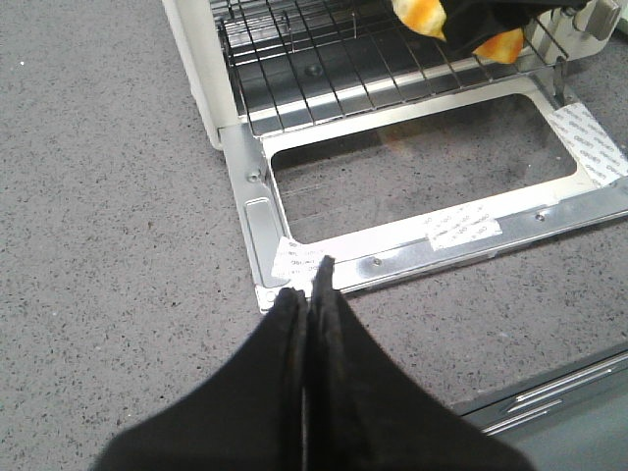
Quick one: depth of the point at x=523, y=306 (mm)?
~332 mm

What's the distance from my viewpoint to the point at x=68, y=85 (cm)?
~49 cm

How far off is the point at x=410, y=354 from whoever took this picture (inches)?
~13 in

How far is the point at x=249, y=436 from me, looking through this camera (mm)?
~58 mm

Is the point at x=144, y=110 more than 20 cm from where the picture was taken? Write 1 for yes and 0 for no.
1

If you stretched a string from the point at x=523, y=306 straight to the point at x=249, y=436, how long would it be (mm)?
~315 mm

